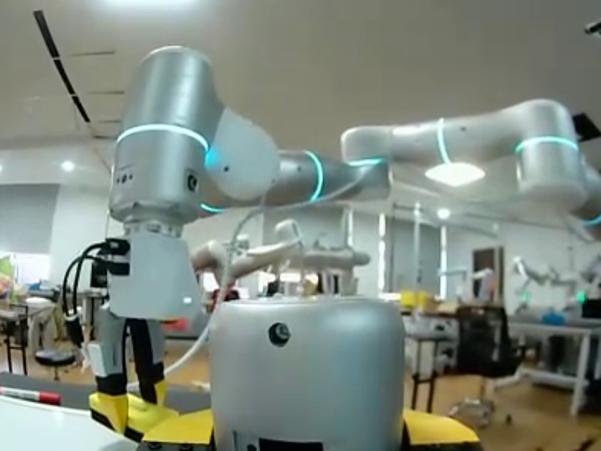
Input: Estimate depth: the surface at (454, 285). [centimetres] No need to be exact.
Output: 483 centimetres
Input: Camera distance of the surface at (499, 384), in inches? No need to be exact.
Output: 104 inches
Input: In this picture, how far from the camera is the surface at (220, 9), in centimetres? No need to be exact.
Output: 173 centimetres
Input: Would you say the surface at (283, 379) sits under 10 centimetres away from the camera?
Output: yes
